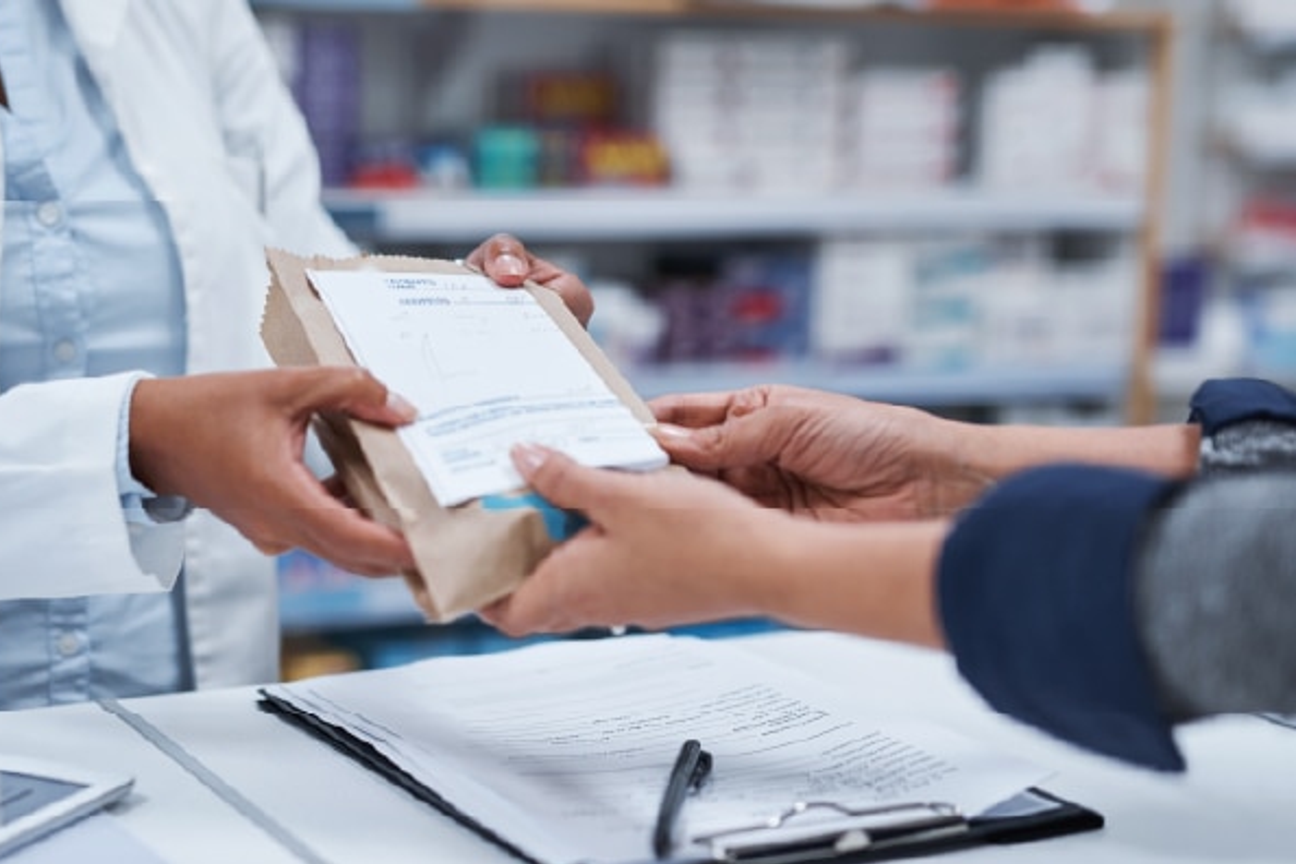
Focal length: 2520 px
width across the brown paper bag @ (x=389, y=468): 115 mm
